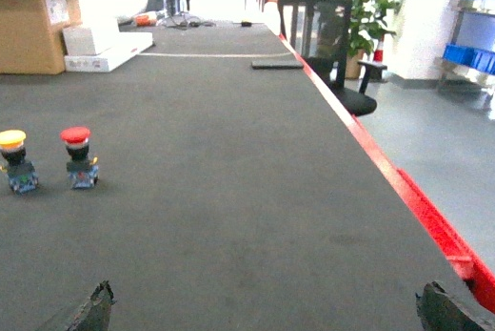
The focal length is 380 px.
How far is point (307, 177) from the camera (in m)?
0.582
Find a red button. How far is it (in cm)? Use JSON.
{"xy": [74, 135], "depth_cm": 49.4}
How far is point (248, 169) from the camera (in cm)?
60.2
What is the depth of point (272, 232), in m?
0.451
